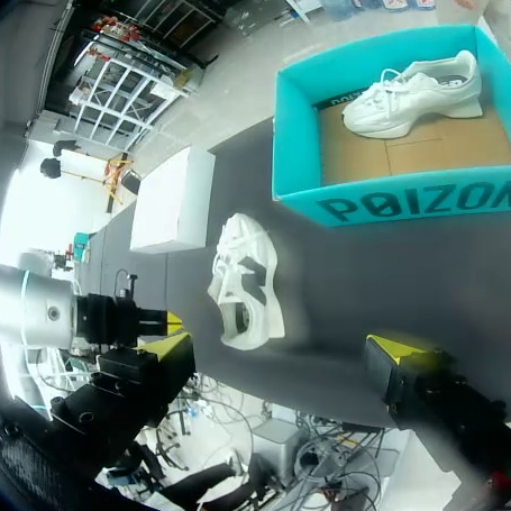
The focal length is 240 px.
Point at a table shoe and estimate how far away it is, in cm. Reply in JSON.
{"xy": [246, 280], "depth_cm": 44.0}
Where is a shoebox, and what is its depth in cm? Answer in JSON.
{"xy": [426, 199], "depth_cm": 26.2}
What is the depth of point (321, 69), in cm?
34.2
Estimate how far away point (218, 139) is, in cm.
208.7
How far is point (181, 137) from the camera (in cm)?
260.6
